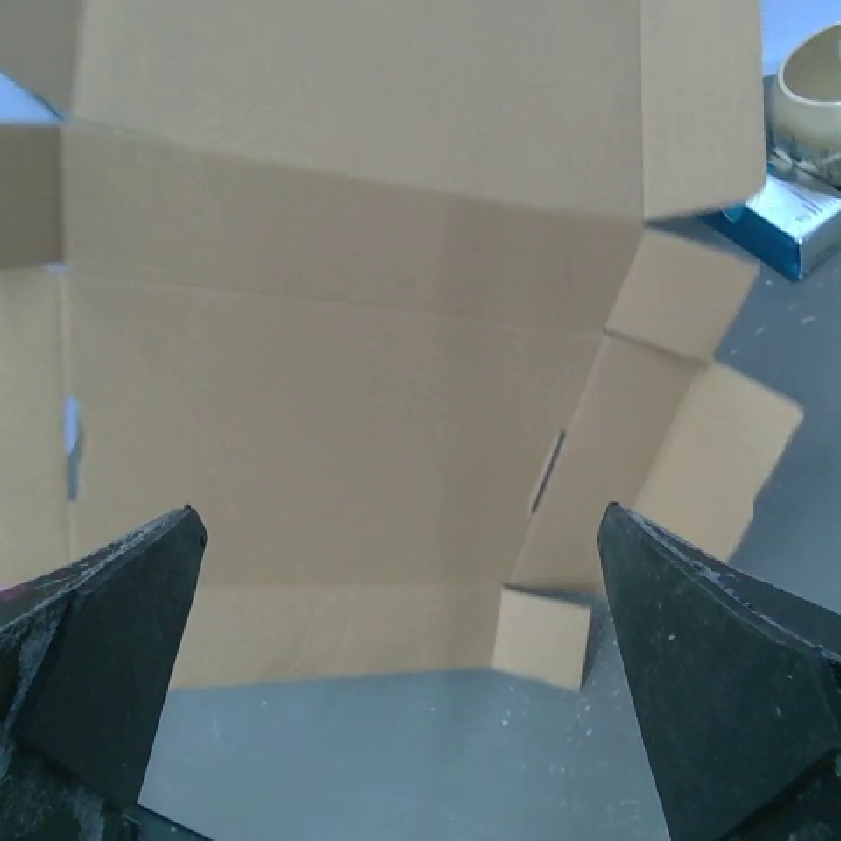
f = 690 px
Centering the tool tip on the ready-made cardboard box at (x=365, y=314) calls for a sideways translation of 2.0 centimeters left.
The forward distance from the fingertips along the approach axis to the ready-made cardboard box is 16.3 centimeters.
